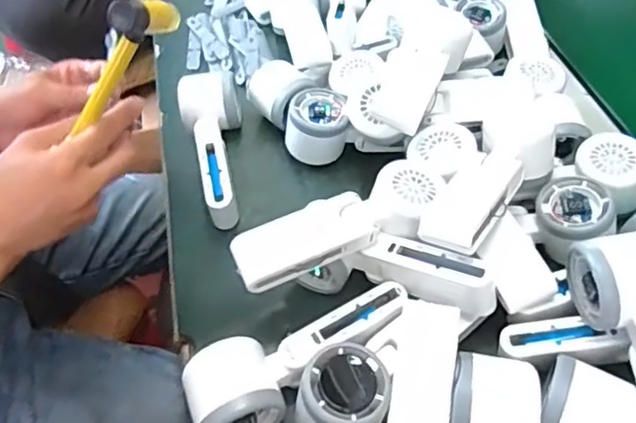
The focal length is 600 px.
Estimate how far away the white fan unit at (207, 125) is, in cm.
56.5
